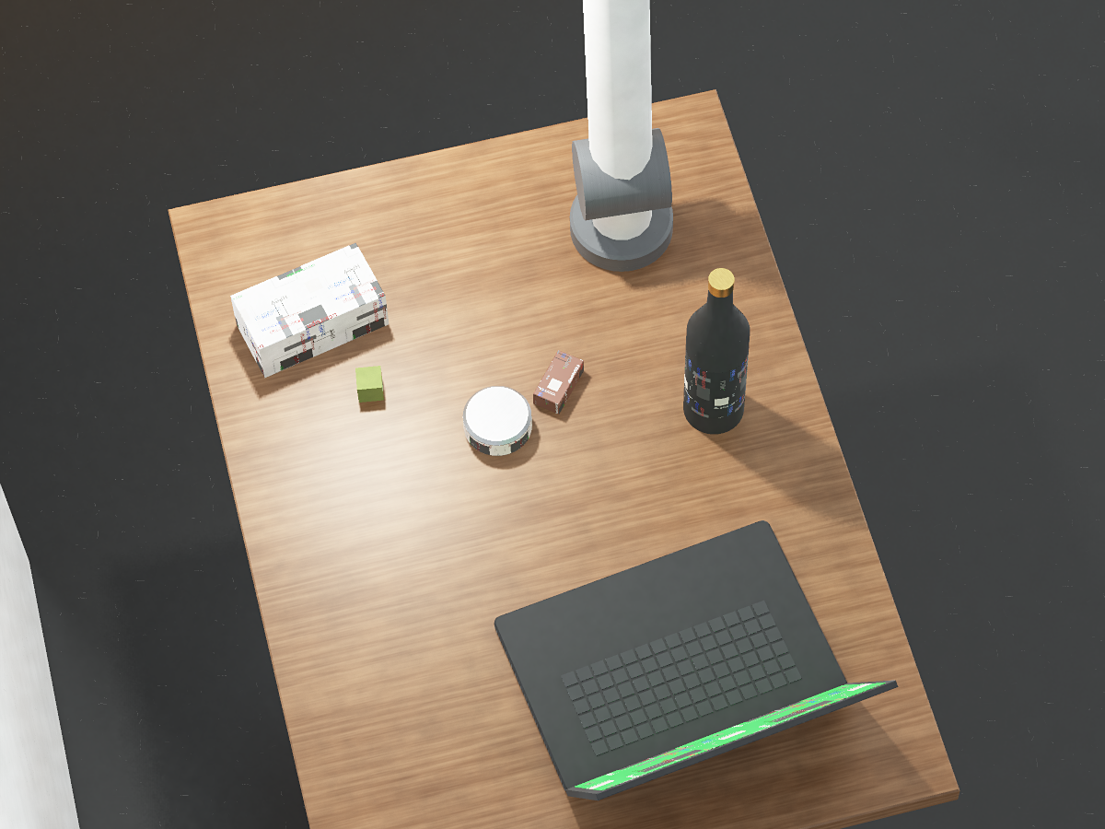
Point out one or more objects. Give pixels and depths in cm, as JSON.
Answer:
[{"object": "block", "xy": [369, 384], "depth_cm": 373.7}, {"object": "box", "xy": [558, 382], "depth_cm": 374.0}]

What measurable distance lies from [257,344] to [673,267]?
1.795 feet

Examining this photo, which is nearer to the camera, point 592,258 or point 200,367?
point 592,258

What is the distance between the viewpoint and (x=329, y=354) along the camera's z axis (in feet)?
12.46

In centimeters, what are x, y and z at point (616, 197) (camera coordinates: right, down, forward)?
(8.0, -27.0, 373.1)

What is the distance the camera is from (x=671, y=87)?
16.591 feet

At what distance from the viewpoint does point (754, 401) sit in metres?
3.75

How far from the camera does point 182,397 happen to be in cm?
477.4

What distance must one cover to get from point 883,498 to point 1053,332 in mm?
415

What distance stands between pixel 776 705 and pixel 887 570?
1.10 metres

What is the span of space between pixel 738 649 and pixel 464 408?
462 millimetres

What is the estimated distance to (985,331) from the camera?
4.81 metres

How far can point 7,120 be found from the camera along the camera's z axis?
5.05 metres

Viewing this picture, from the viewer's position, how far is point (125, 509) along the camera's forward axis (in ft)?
15.34

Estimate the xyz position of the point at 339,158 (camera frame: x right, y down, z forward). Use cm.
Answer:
(-35.5, -42.6, 499.7)

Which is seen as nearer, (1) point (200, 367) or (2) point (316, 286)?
(2) point (316, 286)

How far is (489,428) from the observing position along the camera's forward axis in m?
3.70

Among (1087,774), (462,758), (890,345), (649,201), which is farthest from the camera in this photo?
(890,345)
